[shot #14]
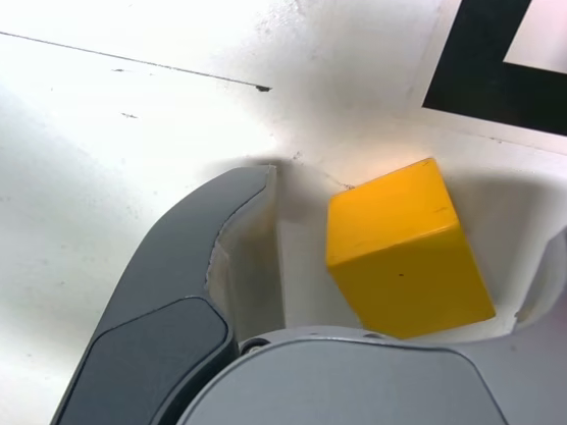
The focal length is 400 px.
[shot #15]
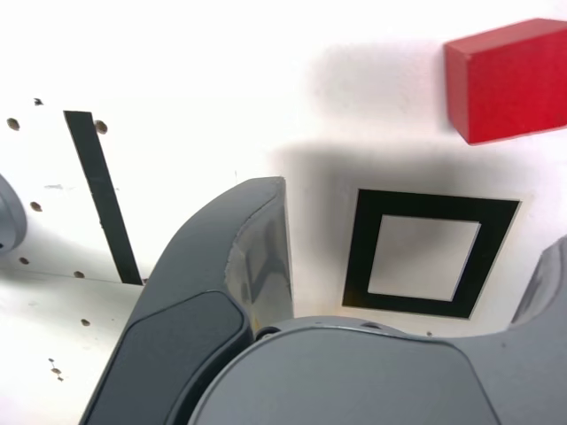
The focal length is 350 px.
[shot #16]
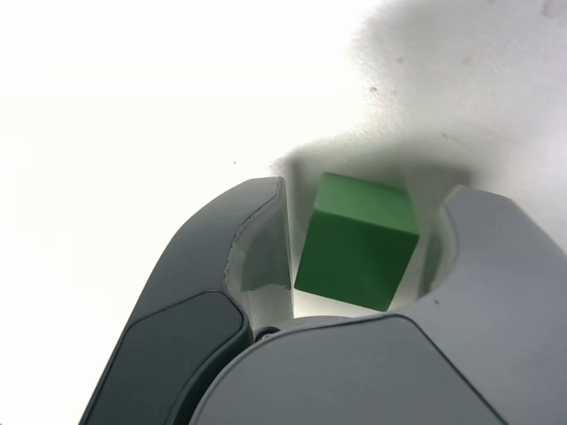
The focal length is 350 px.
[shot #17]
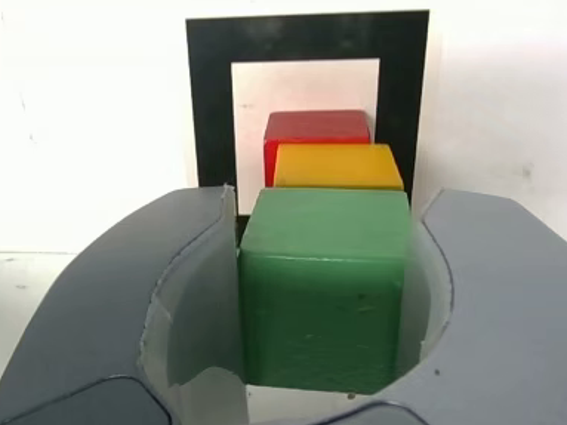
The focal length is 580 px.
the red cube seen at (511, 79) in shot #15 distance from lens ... 140 mm
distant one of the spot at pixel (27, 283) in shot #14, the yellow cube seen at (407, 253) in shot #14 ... the spot at pixel (27, 283) in shot #14
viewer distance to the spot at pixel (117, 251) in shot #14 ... 186 mm
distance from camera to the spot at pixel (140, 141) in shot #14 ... 151 mm
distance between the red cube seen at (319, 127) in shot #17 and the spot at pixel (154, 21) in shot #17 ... 82 mm
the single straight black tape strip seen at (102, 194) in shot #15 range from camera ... 250 mm
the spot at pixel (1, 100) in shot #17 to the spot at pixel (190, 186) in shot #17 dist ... 94 mm
